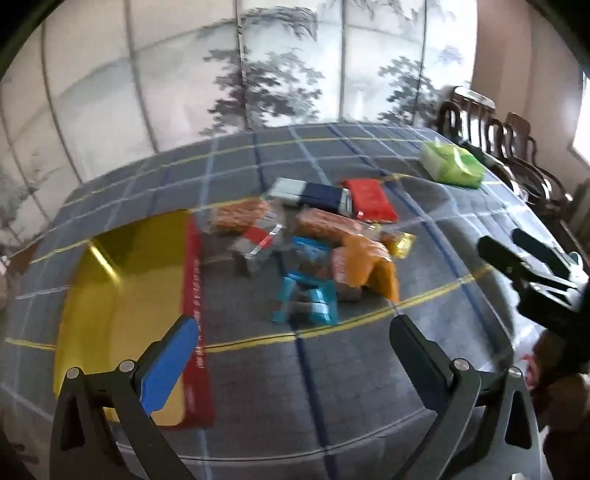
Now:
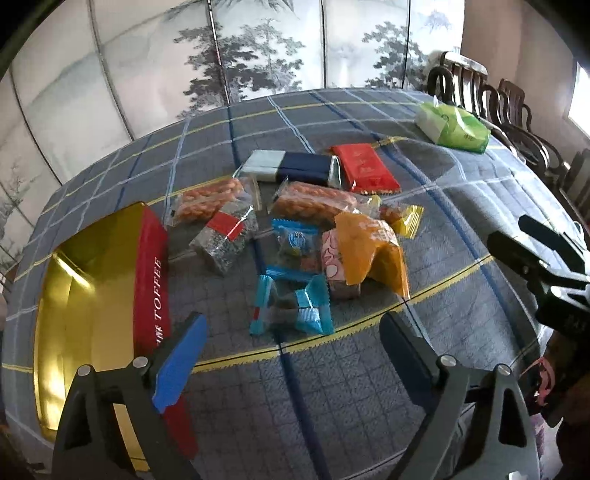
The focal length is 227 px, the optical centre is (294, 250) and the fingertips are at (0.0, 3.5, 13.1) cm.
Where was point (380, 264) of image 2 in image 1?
[375, 275]
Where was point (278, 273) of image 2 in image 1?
[297, 276]
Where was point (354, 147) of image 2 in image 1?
[363, 182]
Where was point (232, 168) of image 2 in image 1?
[258, 191]
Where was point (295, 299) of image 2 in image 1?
[310, 295]
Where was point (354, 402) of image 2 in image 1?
[352, 379]
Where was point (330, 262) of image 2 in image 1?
[338, 271]
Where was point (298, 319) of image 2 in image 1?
[312, 311]
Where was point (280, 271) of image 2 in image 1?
[299, 275]
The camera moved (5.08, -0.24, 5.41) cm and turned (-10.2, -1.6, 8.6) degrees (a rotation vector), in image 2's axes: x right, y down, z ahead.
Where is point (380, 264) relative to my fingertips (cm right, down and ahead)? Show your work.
Match in image 1: (375, 275)
Lens distortion: too large to triangulate
Depth by eye ≈ 15.9 cm
Right of the camera ≈ 6.4 cm
Down from the camera ≈ 1.0 cm
Offset = (right, down, depth) − fingertips = (6.4, 1.0, 15.9) − (0.0, 3.5, 13.1) = (6.4, -2.5, 2.8) cm
Between the fingers? no
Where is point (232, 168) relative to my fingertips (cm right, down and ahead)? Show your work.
Match in image 1: (258, 191)
Lens distortion: too large to triangulate
Depth by eye ≈ 28.5 cm
Right of the camera ≈ -8.3 cm
Down from the camera ≈ -11.0 cm
Offset = (right, down, depth) − fingertips = (-8.3, -11.0, 28.5) − (0.0, 3.5, 13.1) = (-8.3, -14.5, 15.4) cm
Between the fingers? no
